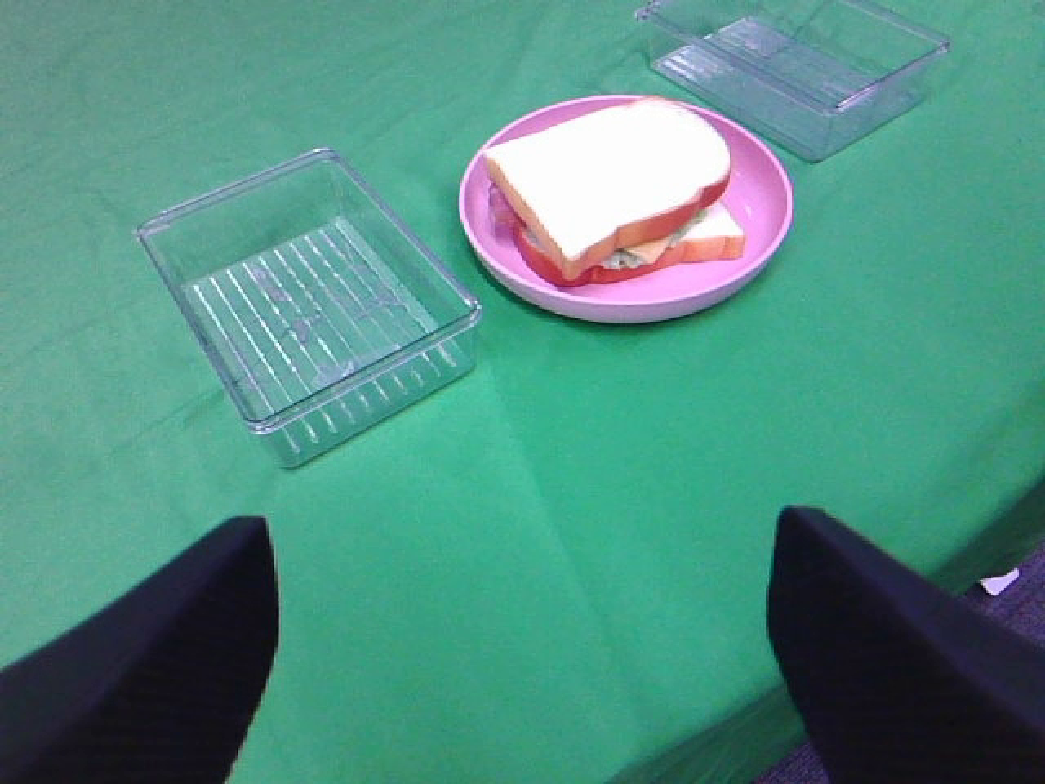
The width across the white bread slice @ column 611, row 178 works out to 138 millimeters.
